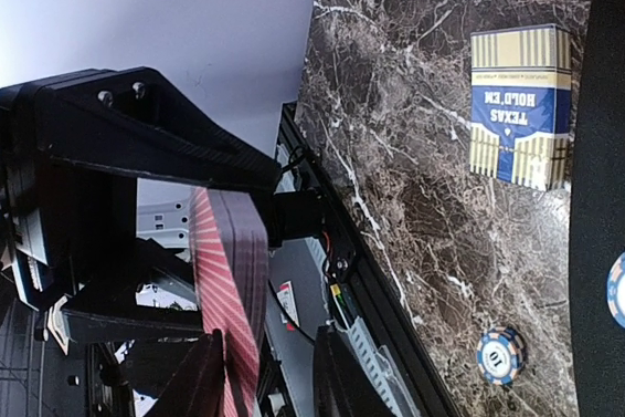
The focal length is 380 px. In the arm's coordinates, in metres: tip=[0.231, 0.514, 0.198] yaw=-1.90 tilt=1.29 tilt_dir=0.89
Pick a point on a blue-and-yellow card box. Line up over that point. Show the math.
Blue-and-yellow card box: pixel (519, 64)
Going straight down, the gripper lands at: (269, 348)
Error right in the picture ≈ -0.049 m (as if seen from straight overhead; perspective puts the point's pixel right of the landing spot)
Error up in the picture ≈ 0.093 m
Picture right, in the arm's axes = (cos(yaw), sin(yaw)) = (cos(-1.90), sin(-1.90)) = (-0.323, -0.946)
Picture up, in the arm's axes = (-sin(yaw), cos(yaw)) = (0.946, -0.323)
Move = error right × picture right + error up × picture up = -0.049 × (-0.323, -0.946) + 0.093 × (0.946, -0.323) = (0.104, 0.016) m
Goal = tip + move = (0.231, 0.514) + (0.104, 0.016) = (0.335, 0.530) m
Length of the move = √(0.104² + 0.016²) = 0.105 m
Lined up before moving (within 0.02 m)? 0.105 ≥ 0.02, so no
